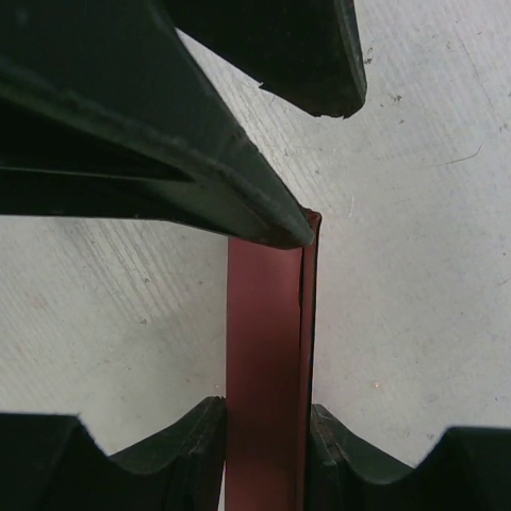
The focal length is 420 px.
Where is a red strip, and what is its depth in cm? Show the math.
Position in the image: (270, 325)
Opposite edges: (227, 372), (311, 374)
Span in the image = sqrt((311 - 227)**2 + (374 - 372)**2) = 84 px
True span ~ 2.7 cm
Distance from the camera = focal length * true span / span in the image = 420 * 2.7 / 84 = 13.5 cm
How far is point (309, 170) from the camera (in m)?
0.20
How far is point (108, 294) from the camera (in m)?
0.20
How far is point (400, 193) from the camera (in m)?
0.21
